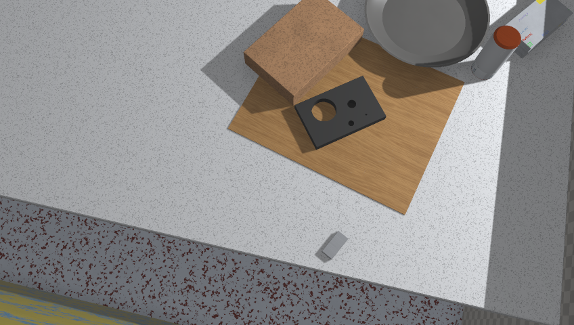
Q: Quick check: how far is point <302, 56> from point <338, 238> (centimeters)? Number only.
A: 38.2
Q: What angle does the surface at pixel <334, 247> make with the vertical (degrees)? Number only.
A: 89
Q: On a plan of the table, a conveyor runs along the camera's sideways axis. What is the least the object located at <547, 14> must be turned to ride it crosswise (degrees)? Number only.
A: 51
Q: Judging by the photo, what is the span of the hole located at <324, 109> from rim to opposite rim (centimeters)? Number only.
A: 5.2
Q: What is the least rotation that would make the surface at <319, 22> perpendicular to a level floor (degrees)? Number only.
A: 90
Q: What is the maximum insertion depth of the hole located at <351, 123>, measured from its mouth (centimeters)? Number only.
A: 1.2
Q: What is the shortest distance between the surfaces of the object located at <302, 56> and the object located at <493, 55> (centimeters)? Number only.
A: 24.5
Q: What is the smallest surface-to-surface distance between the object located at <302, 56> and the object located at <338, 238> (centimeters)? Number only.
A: 28.1
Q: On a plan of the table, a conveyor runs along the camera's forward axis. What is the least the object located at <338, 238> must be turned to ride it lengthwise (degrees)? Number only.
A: 40
